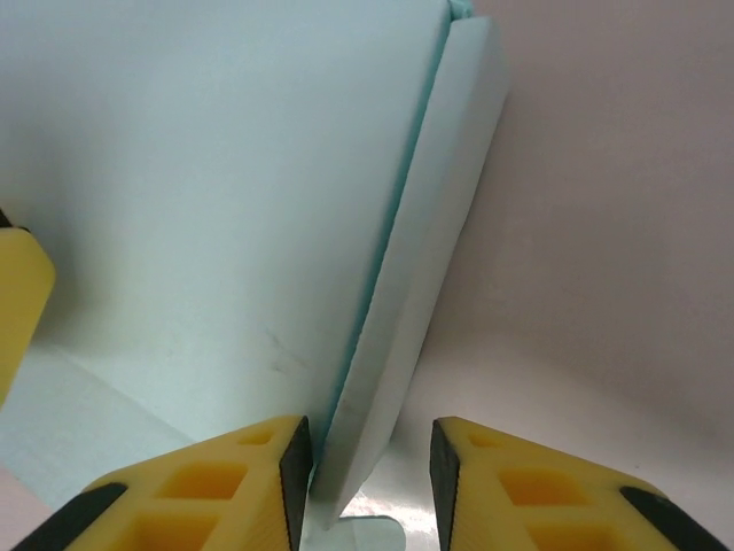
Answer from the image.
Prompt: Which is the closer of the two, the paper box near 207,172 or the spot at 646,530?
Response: The spot at 646,530.

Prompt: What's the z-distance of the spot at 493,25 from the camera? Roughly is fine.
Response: 7 centimeters.

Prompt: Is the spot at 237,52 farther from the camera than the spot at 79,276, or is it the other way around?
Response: The spot at 79,276.

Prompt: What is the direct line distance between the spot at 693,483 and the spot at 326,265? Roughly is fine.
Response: 9 centimeters.

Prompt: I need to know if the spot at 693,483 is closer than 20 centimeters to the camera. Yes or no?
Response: Yes.

